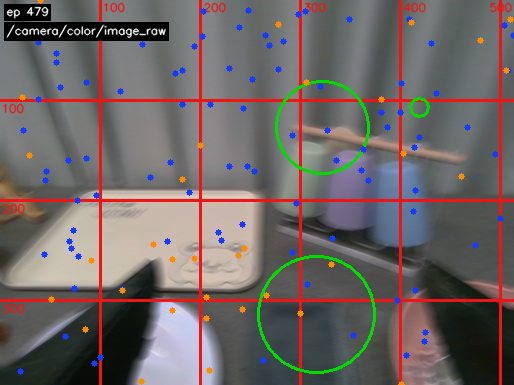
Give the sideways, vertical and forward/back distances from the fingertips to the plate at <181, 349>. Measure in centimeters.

Left by 9 centimetres, down by 26 centimetres and forward by 15 centimetres.

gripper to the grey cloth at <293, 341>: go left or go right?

Right.

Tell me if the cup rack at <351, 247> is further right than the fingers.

Yes.

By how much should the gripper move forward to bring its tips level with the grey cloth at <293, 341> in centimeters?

Roughly 16 centimetres.

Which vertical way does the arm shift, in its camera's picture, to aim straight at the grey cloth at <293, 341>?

Down.

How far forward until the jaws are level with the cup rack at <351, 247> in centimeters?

Roughly 33 centimetres.

